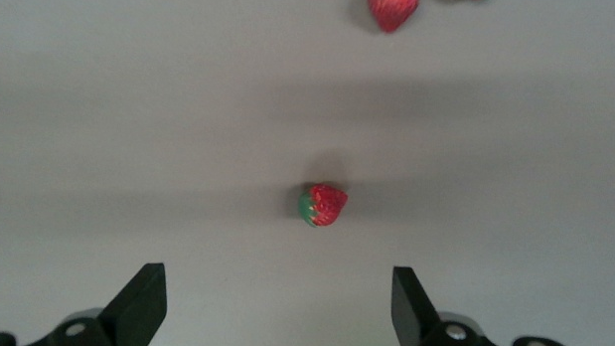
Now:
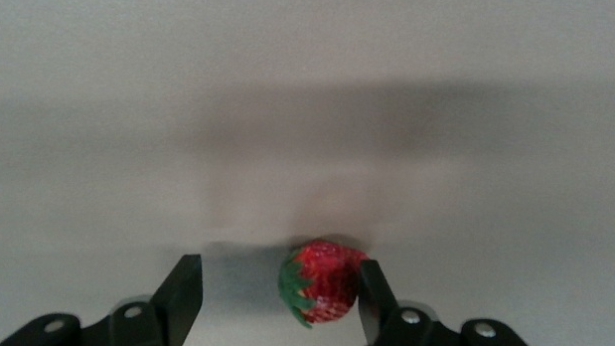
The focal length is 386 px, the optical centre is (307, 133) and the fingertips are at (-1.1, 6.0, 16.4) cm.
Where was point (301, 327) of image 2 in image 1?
[310, 227]
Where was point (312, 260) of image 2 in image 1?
[317, 192]
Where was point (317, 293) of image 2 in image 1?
[319, 208]
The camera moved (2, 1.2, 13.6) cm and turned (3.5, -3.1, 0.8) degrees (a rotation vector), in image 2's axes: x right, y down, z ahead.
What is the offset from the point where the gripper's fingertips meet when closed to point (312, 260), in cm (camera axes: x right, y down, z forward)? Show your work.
In image 1: (317, 192)
Lens distortion: small
Without the rotation = (317, 192) rotated by (-3.5, 3.1, -0.8) degrees = (339, 216)
Parallax in y = 216 - 260 = -44 px
Pixels from centre = 216 - 133 = 83 px
Depth = (focal length * move down - pixels from centre * move ahead) / parallax = (386 * 1.2 - 83 * 13.6) / (-44) = (463.2 - 1128.8) / (-44) = -665.6 / (-44) = 15.1 cm
Right of the camera = (x - centre x) * depth / focal length = (312 - 307) * 15.1 / 386 = 0.2 cm
Down from the camera = (y - centre y) * depth / focal length = (260 - 133) * 15.1 / 386 = 5.0 cm
Offset = (right, down, depth) - fingertips = (0.2, 5.0, 15.1) - (-1.1, 6.0, 16.4) = (1.3, -1.0, -1.3) cm
Would closing now pinch that exact spot? maybe
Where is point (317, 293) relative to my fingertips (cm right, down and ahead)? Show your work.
In image 1: (319, 208)
Lens distortion: small
Without the rotation = (319, 208) rotated by (-3.5, 3.1, -0.8) degrees = (342, 233)
Parallax in y = 233 - 293 = -60 px
Pixels from centre = 233 - 133 = 100 px
Depth = (focal length * move down - pixels from centre * move ahead) / parallax = (386 * 1.2 - 100 * 13.6) / (-60) = (463.2 - 1360) / (-60) = -896.8 / (-60) = 14.9 cm
Right of the camera = (x - centre x) * depth / focal length = (317 - 307) * 14.9 / 386 = 0.4 cm
Down from the camera = (y - centre y) * depth / focal length = (293 - 133) * 14.9 / 386 = 6.2 cm
Offset = (right, down, depth) - fingertips = (0.4, 6.2, 14.9) - (-1.1, 6.0, 16.4) = (1.5, 0.2, -1.5) cm
Would closing now pinch that exact spot? yes
